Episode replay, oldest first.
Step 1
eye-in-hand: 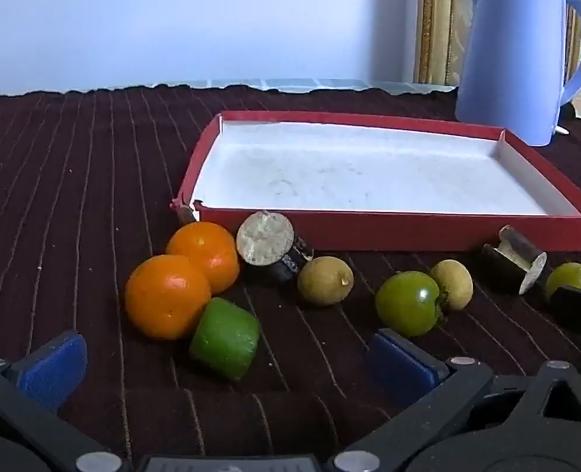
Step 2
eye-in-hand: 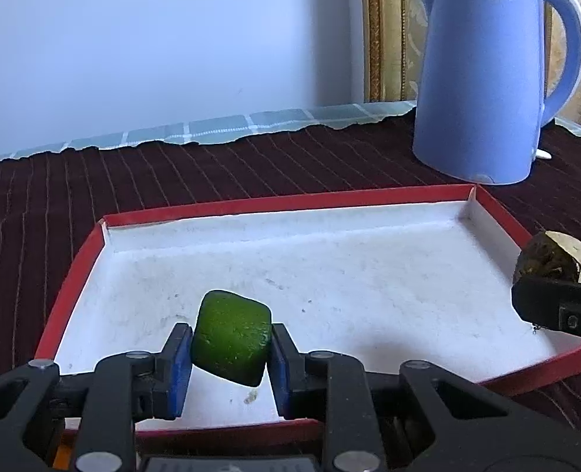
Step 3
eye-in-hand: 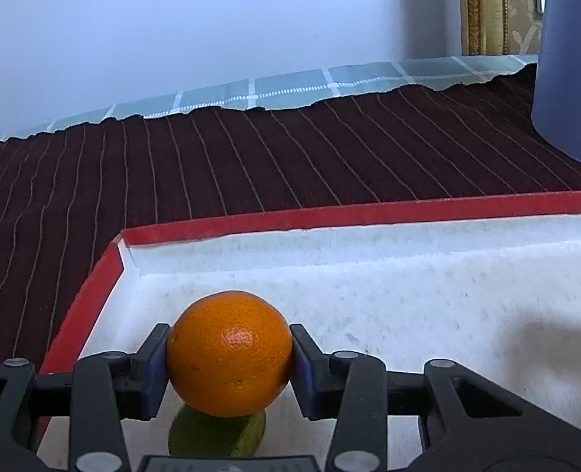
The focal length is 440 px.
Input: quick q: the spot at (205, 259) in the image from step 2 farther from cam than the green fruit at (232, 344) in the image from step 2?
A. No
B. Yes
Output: B.
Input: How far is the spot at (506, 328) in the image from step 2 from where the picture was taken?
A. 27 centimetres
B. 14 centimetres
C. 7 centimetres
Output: A.
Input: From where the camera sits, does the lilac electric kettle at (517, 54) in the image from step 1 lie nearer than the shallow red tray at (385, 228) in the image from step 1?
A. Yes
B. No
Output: B.
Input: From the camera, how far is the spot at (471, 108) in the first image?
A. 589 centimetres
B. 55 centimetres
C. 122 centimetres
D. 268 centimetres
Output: B.
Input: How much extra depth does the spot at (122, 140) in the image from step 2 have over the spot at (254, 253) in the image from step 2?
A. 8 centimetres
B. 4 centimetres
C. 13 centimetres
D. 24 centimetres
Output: D.
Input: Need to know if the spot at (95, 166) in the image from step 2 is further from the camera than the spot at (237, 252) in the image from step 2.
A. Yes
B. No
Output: A.
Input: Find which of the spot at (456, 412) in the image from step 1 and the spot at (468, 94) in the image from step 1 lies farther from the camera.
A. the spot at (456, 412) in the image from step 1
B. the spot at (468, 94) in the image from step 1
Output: B.
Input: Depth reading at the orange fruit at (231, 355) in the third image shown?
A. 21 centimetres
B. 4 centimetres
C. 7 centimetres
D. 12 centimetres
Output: D.
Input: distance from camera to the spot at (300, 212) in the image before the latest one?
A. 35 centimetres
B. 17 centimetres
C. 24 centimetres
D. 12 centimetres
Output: A.
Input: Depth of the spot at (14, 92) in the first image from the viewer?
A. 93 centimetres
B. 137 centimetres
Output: A.
